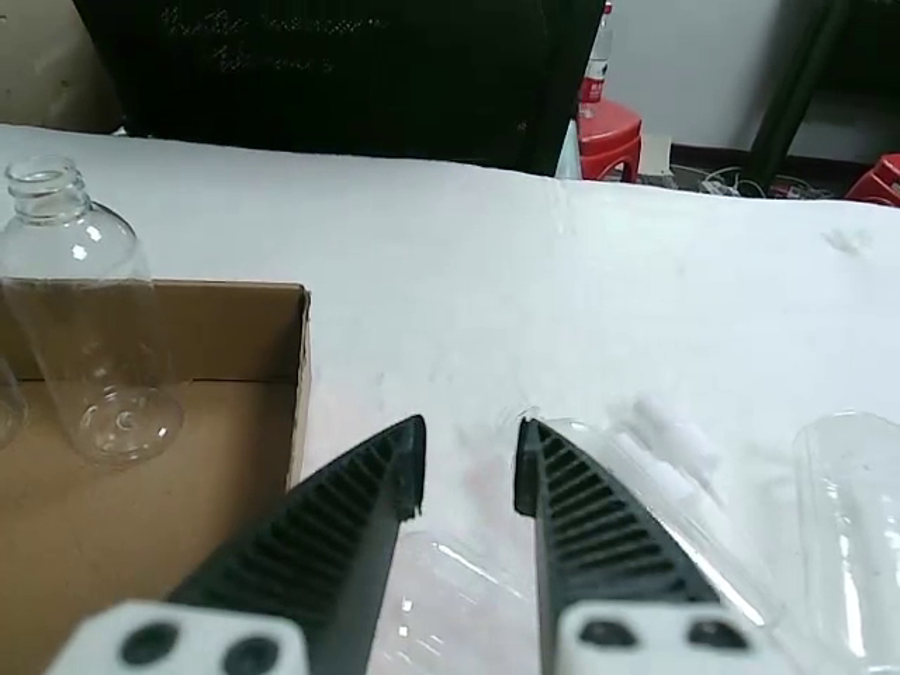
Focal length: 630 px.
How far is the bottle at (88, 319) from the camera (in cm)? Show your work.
Real span ≈ 11.4 cm
Edges: (35, 159), (135, 459)
Span in the image = sqrt((135 - 35)^2 + (459 - 159)^2) = 316 px
Depth = focal length * real span / span in the image = 630 * 11.4 / 316 = 22.7 cm
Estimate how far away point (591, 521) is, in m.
0.10
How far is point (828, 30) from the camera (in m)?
1.84
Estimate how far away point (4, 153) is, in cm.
40.1
